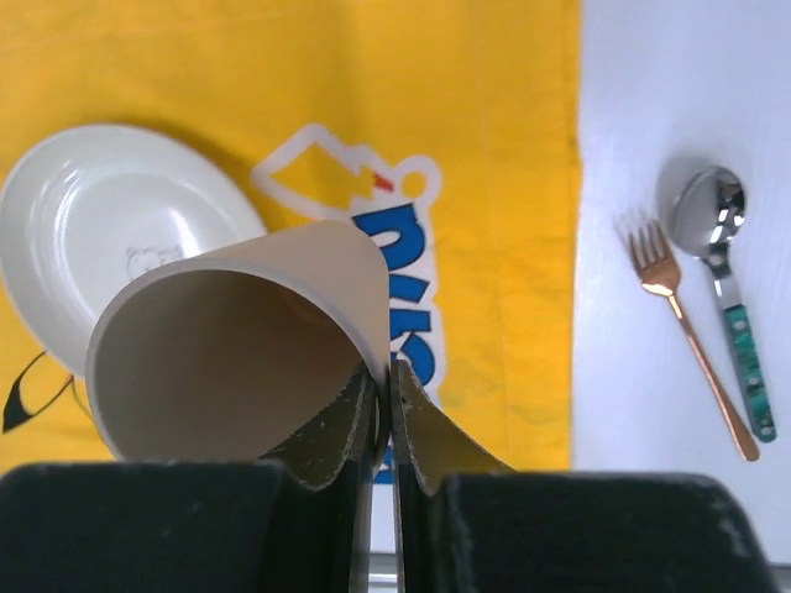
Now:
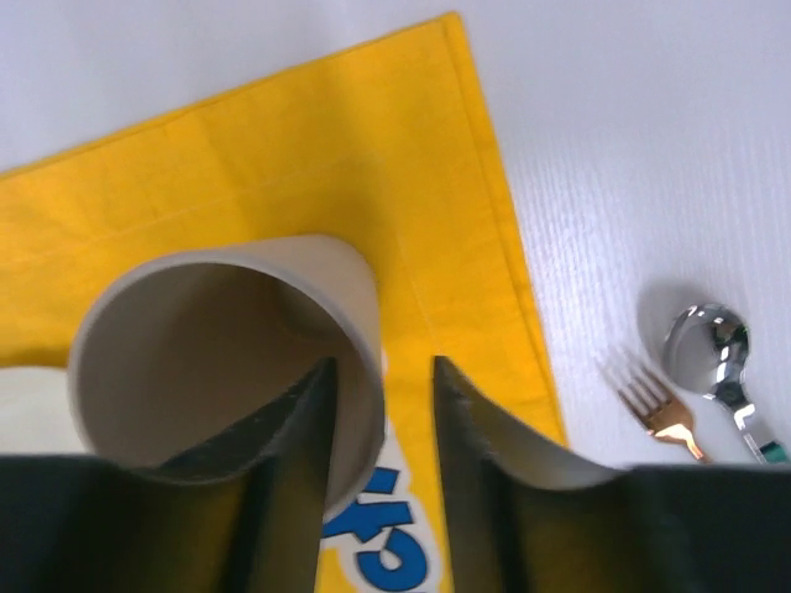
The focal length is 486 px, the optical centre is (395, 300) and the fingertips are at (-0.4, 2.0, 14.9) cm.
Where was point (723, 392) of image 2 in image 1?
[712, 255]
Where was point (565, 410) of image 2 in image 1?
[579, 253]
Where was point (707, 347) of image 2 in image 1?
[710, 208]
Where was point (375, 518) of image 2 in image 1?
[399, 322]
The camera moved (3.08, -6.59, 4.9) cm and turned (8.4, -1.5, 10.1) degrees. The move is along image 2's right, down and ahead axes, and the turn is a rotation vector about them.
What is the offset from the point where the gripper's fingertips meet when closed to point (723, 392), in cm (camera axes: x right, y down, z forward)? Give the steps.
Match in image 1: (712, 255)
Lens distortion: small
With the camera's turn undone = (712, 255) rotated by (-8.4, 1.5, -10.1) degrees = (720, 270)
Shift in y = 270 − 392 = -122 px
Pixels from centre = 270 − 300 = -30 px
Depth = (focal length × move down − pixels from centre × move ahead) ÷ shift = (486 × (-6.59) − (-30) × 4.9) ÷ (-122) = (-3202.74 − (-147)) ÷ (-122) = -3055.74 ÷ (-122) = 25.0 cm
Right of the camera ≈ 17.1 cm
Down from the camera ≈ 4.8 cm
Offset = (right, down, depth) − fingertips = (17.1, 4.8, 25.0) − (-0.4, 2.0, 14.9) = (17.5, 2.8, 10.1) cm
Between the fingers? no
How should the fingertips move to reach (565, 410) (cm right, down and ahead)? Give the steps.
Match in image 1: (579, 253)
Lens distortion: small
With the camera's turn undone = (579, 253) rotated by (-8.4, 1.5, -10.1) degrees = (587, 291)
Shift in y = 291 − 410 = -119 px
Pixels from centre = 291 − 300 = -9 px
Depth = (focal length × move down − pixels from centre × move ahead) ÷ shift = (486 × (-6.59) − (-9) × 4.9) ÷ (-119) = (-3202.74 − (-44.1)) ÷ (-119) = -3158.64 ÷ (-119) = 26.5 cm
Right of the camera = (x − centre x) × depth ÷ focal length = (565 − 395) × 26.5 ÷ 486 = 9.3 cm
Down from the camera = (y − centre y) × depth ÷ focal length = (410 − 300) × 26.5 ÷ 486 = 6.0 cm
Offset = (right, down, depth) − fingertips = (9.3, 6.0, 26.5) − (-0.4, 2.0, 14.9) = (9.7, 4.0, 11.6) cm
Between the fingers? no
